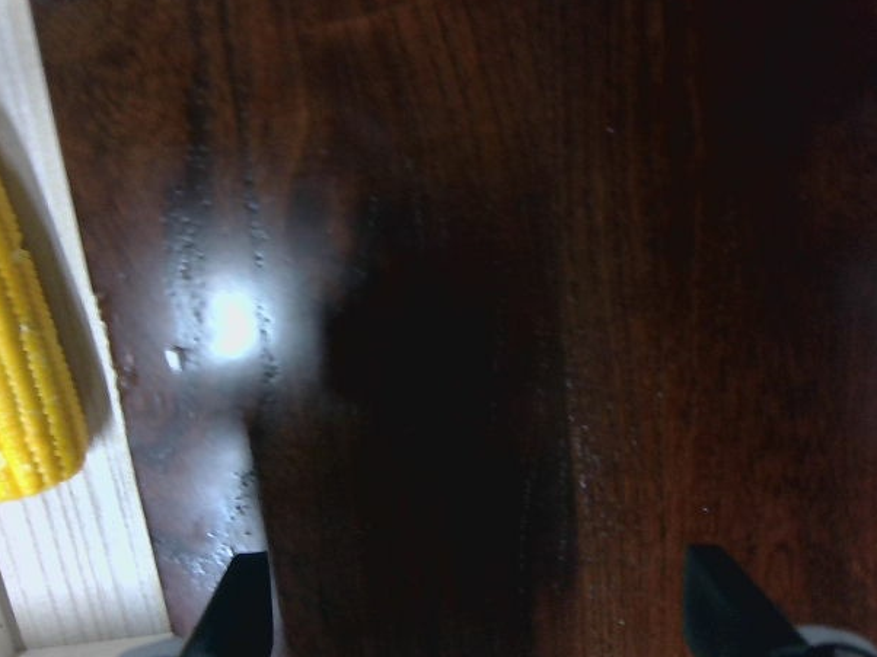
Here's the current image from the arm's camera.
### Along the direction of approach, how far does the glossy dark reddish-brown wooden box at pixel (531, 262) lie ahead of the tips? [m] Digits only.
0.063

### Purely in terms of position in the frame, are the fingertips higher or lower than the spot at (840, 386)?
lower

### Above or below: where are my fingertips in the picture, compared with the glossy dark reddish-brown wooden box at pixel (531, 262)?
below

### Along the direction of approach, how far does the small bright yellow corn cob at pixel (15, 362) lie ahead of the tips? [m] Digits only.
0.107

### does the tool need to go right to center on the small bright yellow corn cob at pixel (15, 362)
no

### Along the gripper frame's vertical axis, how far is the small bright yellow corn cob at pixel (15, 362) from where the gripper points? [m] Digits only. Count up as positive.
0.030

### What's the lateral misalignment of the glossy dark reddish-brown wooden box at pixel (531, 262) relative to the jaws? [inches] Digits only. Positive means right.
0.9

